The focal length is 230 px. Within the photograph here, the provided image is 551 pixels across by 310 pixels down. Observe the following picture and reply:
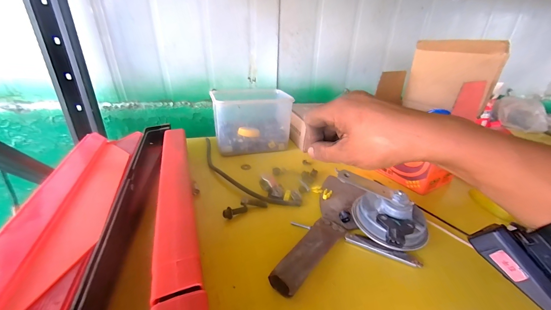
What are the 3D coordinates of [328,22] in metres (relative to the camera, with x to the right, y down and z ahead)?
(0.126, -0.315, 0.550)

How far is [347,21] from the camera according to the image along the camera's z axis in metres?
0.560

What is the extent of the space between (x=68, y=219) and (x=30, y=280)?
7.3 centimetres

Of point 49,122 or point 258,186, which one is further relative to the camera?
point 49,122

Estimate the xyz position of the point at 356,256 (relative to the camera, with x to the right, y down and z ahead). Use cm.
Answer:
(8.9, 11.2, 25.5)

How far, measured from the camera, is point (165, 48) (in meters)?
0.498

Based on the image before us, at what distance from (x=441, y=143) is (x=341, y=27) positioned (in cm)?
47.9

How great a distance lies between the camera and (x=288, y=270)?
0.709 ft

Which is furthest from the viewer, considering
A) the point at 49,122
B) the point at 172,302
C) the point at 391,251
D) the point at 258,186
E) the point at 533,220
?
the point at 49,122

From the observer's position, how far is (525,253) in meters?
0.188

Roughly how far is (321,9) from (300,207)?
46.5 centimetres

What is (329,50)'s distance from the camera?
1.912ft

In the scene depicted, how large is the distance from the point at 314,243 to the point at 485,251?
15.2cm

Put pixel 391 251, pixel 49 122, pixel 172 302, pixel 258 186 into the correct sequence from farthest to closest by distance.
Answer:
pixel 49 122 → pixel 258 186 → pixel 391 251 → pixel 172 302

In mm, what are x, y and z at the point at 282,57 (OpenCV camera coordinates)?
(17, -233, 559)

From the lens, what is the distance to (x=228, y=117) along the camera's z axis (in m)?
0.426

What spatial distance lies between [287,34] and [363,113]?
410 mm

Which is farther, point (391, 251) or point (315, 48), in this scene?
point (315, 48)

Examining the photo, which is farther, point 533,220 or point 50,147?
point 50,147

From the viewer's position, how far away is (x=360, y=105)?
0.717 ft

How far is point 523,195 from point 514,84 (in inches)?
38.79

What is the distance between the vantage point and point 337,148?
0.239 m

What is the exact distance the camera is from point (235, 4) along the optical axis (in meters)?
0.490
